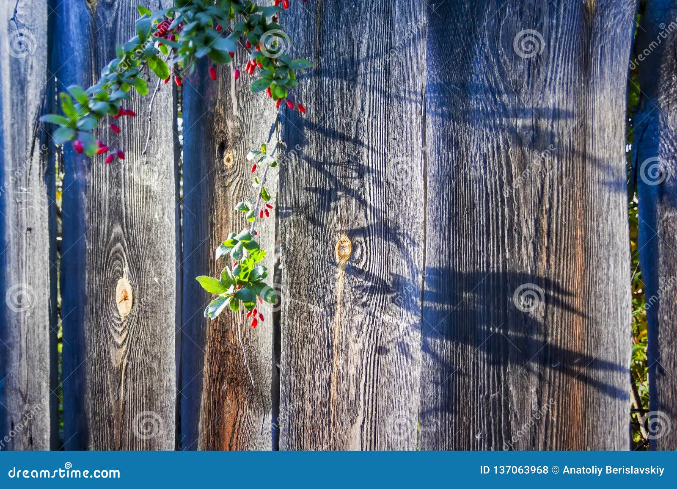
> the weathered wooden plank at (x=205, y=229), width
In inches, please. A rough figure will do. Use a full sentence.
The weathered wooden plank at (x=205, y=229) is roughly 3 inches across.
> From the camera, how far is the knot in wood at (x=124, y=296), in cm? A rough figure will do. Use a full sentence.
From the lens, the knot in wood at (x=124, y=296) is about 43 centimeters away.
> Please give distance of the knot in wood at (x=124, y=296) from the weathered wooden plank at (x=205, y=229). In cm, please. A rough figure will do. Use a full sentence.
The distance separating the knot in wood at (x=124, y=296) and the weathered wooden plank at (x=205, y=229) is roughly 10 centimeters.
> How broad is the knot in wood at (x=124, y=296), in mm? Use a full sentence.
Measured across, the knot in wood at (x=124, y=296) comes to 17 millimeters.
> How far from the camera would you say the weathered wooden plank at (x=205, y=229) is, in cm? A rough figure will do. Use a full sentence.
From the lens, the weathered wooden plank at (x=205, y=229) is about 42 centimeters away.
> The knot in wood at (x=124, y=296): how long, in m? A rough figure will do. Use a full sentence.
The object referred to as the knot in wood at (x=124, y=296) is roughly 0.04 meters long.
